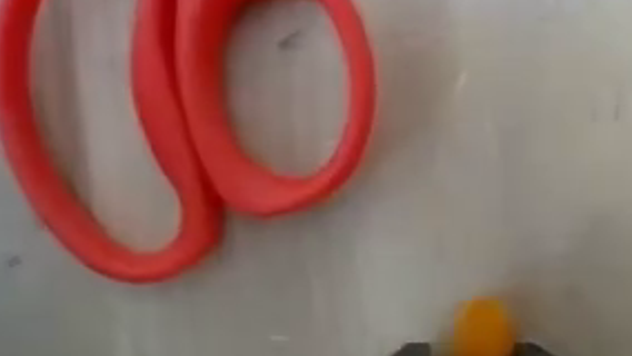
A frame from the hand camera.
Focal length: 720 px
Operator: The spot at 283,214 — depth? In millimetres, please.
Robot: That's 105 mm.
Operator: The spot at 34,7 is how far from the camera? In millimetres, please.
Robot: It's 106 mm away.
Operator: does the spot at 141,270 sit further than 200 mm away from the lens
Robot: no
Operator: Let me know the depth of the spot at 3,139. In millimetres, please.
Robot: 108 mm, roughly.
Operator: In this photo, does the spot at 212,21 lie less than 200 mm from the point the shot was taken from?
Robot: yes
